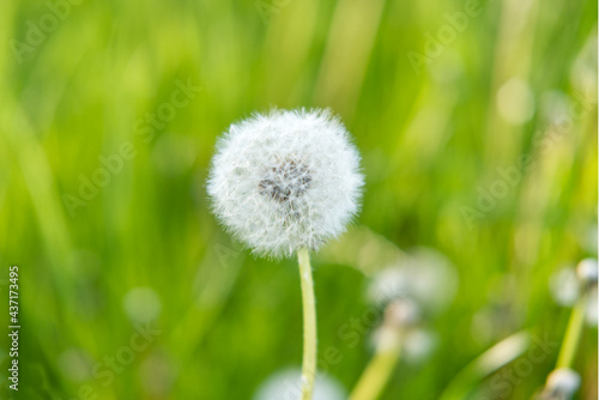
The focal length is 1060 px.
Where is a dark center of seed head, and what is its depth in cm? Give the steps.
Location: (285, 181)
Endpoints: (260, 191), (309, 173)
Size in the image = √((309 − 260)² + (191 − 173)²) = 52 px
Physical size ≈ 1.5 cm
Depth = focal length × physical size / size in the image = 1060 × 1.5 / 52 = 30.6 cm
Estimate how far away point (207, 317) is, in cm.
45.3
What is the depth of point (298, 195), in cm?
30.4
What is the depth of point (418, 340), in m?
0.437
